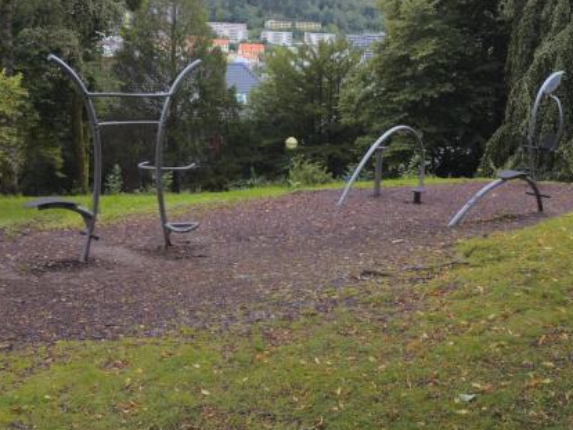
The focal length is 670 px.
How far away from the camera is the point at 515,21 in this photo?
1332 cm

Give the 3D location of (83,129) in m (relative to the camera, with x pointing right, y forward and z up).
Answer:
(-5.37, 17.54, 2.28)

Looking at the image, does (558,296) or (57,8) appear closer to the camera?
(558,296)

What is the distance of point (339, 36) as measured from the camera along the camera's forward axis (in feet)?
71.8

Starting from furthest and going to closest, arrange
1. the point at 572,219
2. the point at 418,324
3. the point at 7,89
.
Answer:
the point at 7,89
the point at 572,219
the point at 418,324

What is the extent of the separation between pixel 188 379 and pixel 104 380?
1.38 feet

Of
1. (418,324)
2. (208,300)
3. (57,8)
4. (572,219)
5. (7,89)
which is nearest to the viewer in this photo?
(418,324)

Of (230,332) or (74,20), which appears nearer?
(230,332)

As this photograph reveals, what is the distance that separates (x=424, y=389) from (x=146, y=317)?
201 centimetres

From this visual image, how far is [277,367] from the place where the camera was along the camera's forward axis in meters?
3.48

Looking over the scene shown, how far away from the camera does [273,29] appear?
135 feet

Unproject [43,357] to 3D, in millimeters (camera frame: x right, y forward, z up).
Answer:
(-1353, 3752, -791)

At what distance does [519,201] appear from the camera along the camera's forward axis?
8294mm

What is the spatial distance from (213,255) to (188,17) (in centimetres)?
1713

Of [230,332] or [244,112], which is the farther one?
[244,112]

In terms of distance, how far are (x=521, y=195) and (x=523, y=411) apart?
6.26 metres

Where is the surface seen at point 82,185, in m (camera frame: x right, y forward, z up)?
(-4.86, 15.83, 0.70)

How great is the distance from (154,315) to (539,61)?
30.9 feet

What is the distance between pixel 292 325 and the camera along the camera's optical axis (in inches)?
162

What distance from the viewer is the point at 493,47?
16.6 metres

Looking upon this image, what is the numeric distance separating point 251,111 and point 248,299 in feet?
60.8

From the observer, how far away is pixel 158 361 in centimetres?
362

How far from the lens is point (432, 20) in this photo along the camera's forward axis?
52.0 ft
